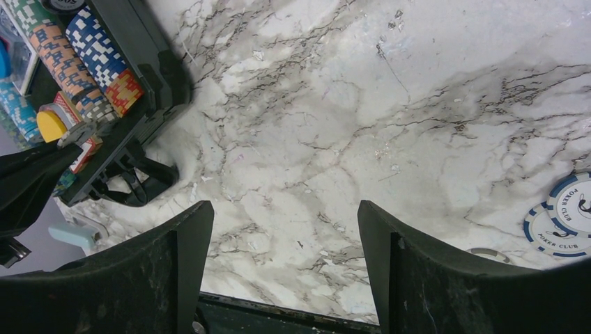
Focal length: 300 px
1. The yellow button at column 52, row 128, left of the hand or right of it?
left
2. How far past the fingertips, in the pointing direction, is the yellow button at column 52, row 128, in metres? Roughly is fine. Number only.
0.15
